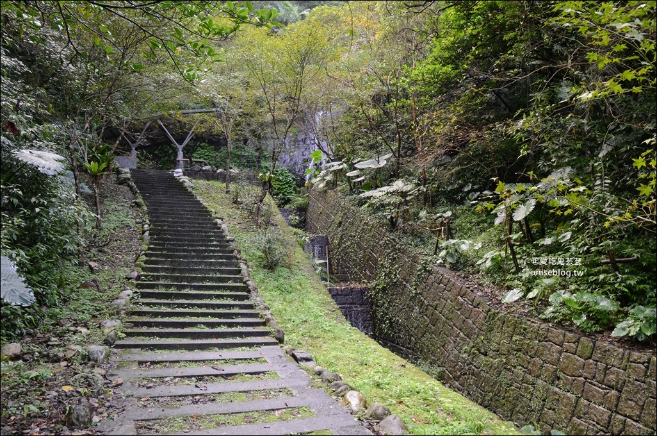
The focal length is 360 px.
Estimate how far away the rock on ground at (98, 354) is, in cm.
425.4
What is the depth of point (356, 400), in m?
3.62
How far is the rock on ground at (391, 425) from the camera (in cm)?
318.0
